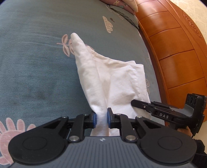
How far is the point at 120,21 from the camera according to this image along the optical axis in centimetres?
57.3

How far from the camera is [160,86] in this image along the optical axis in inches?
27.87

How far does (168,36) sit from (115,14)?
529 mm

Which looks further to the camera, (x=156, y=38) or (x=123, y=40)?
(x=156, y=38)

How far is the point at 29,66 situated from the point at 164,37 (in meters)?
0.98

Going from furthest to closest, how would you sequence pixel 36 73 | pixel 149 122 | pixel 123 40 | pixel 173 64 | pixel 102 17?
1. pixel 173 64
2. pixel 123 40
3. pixel 102 17
4. pixel 36 73
5. pixel 149 122

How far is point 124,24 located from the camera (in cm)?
60.7

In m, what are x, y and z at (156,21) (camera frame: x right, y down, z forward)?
(0.552, -0.676, 0.705)

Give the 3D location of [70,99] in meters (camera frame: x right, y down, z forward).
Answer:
(-0.071, 0.028, 0.209)

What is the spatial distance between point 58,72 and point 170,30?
0.99m

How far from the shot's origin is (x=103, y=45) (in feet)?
1.14

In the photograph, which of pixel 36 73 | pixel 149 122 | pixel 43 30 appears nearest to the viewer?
pixel 149 122

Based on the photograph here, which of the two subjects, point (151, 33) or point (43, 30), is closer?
point (43, 30)

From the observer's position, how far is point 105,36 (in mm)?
381

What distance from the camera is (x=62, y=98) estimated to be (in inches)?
7.74

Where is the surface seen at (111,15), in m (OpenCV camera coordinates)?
(0.064, -0.489, 0.522)

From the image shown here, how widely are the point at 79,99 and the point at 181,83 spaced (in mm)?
788

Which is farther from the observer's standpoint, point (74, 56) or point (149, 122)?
point (74, 56)

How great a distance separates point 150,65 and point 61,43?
0.70 m

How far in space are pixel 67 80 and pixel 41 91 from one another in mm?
66

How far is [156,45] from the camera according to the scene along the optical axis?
28.72 inches

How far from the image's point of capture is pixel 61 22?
0.24m

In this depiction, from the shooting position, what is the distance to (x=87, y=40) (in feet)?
0.98
